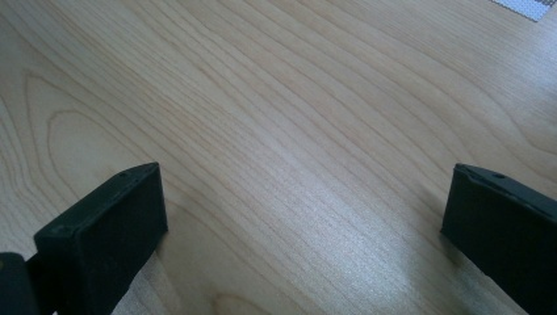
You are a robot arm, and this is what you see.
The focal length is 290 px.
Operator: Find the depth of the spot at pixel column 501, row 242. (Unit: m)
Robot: 0.066 m.
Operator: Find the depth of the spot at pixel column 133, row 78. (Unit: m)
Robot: 0.125 m.
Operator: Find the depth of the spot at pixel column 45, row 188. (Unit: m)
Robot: 0.102 m.
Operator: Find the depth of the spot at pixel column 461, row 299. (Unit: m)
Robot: 0.087 m.
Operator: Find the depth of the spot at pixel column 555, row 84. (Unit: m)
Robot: 0.123 m.
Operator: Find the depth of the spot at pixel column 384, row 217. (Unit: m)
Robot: 0.098 m.
